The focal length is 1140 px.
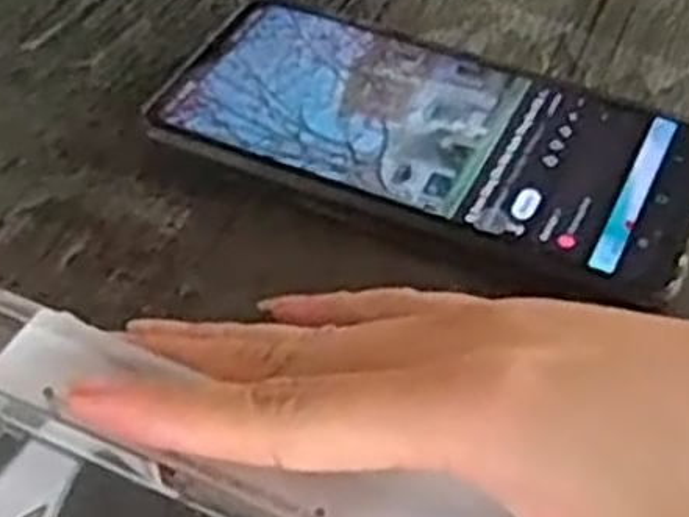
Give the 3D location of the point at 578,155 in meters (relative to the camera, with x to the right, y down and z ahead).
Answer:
(0.068, -0.030, 0.327)

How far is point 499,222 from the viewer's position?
12.22 inches

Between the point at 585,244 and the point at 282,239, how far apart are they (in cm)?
8.4

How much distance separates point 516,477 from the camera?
8.68 inches

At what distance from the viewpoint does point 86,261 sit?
0.319 metres

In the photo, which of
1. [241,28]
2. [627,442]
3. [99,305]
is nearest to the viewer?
[627,442]

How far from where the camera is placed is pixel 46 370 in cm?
27.1

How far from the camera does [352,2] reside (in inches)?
15.80

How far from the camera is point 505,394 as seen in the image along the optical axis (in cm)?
22.1

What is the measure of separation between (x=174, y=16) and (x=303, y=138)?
9.3 cm

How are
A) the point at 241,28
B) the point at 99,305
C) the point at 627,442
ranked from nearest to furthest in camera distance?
1. the point at 627,442
2. the point at 99,305
3. the point at 241,28

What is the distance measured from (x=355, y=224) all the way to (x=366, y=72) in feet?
0.202

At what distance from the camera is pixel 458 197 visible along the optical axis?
31.7 cm

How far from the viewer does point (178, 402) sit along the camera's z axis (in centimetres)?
23.5

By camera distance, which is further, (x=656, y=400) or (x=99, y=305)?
(x=99, y=305)

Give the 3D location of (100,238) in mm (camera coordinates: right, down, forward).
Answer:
(-68, -6, 326)

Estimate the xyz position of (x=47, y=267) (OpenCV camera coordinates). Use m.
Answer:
(-0.081, 0.003, 0.318)

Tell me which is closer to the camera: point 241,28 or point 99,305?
point 99,305

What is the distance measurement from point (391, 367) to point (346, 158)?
0.355 ft

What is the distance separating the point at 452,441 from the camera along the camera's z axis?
22.2 centimetres

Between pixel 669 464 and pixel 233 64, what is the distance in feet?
0.648

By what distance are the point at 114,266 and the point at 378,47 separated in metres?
0.111
